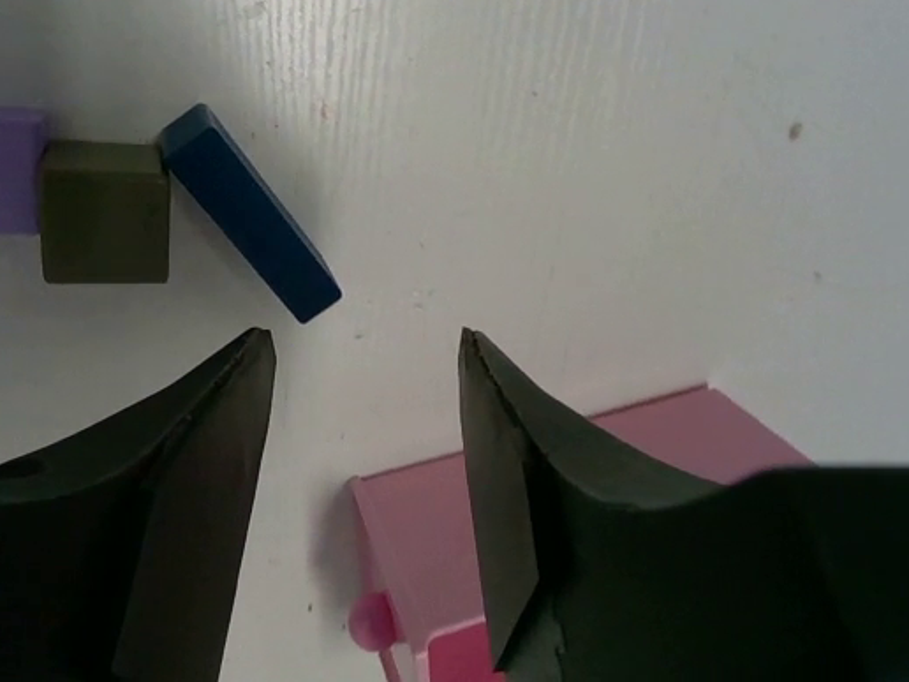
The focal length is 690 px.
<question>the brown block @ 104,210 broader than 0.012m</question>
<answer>Yes</answer>
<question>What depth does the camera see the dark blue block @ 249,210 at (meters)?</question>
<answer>0.173</answer>
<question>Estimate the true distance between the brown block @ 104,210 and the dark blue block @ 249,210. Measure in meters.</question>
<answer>0.034</answer>
